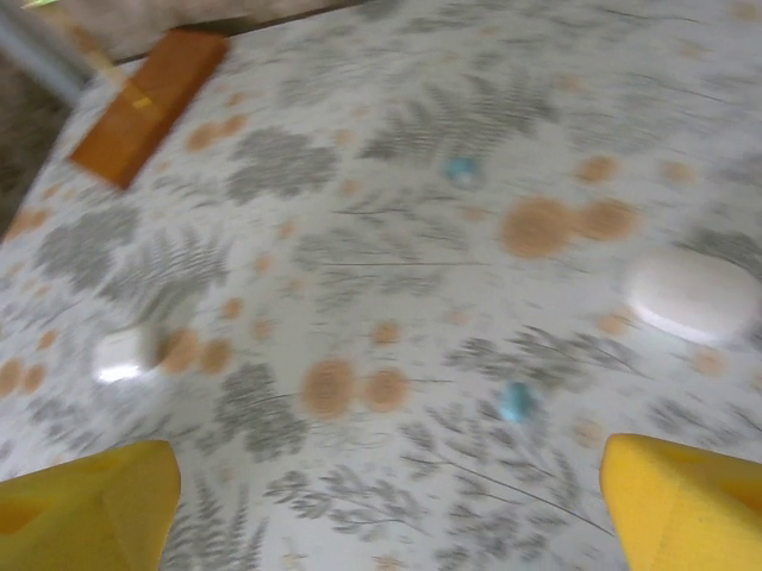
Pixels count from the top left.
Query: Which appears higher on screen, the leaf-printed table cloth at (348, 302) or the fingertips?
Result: the leaf-printed table cloth at (348, 302)
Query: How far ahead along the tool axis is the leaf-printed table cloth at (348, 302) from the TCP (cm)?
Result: approx. 22.9 centimetres
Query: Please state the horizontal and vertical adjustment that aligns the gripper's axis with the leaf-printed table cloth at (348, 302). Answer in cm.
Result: left by 2.5 centimetres, down by 8.1 centimetres
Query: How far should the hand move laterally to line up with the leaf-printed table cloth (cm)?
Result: left by 2.5 centimetres
